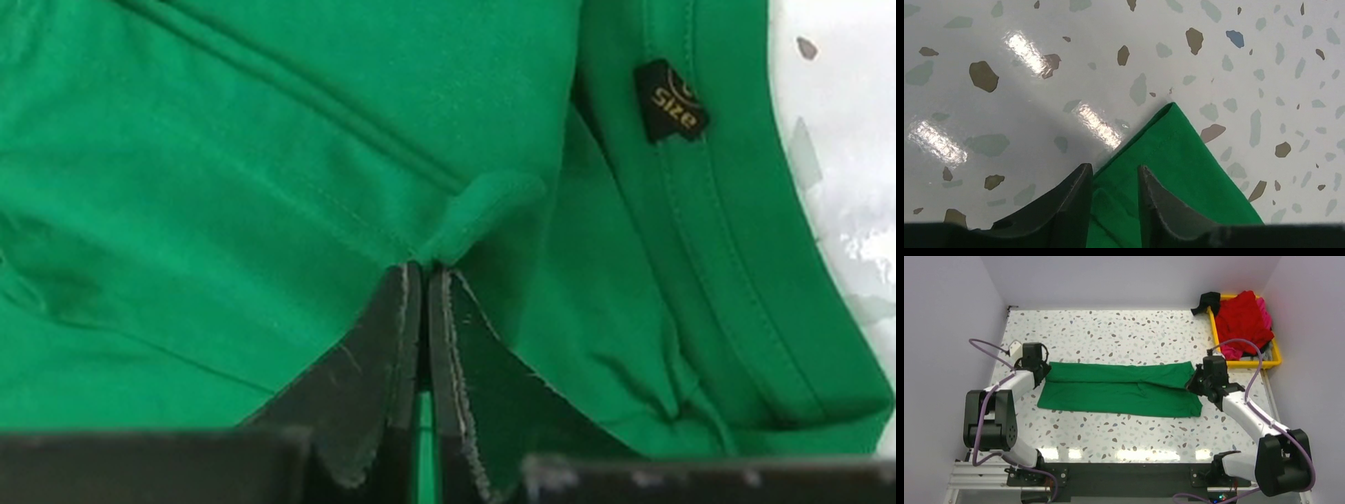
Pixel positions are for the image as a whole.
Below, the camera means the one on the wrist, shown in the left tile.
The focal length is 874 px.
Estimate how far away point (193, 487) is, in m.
0.033
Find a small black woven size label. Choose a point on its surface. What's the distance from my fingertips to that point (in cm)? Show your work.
Where the fingertips would meet: pixel (425, 288), depth ≈ 14.9 cm
Small black woven size label: pixel (667, 100), depth ≈ 18.8 cm
Ahead = object depth - fingertip depth = 18.8 - 14.9 = 3.9 cm
Right of the fingertips ≈ 5.2 cm
Down from the fingertips ≈ -3.6 cm
Total distance = sqrt(ahead^2 + right^2 + down^2) = sqrt(3.9^2 + 5.2^2 + (-3.6)^2) = 7.4 cm
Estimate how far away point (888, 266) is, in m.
0.185
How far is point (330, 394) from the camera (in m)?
0.089
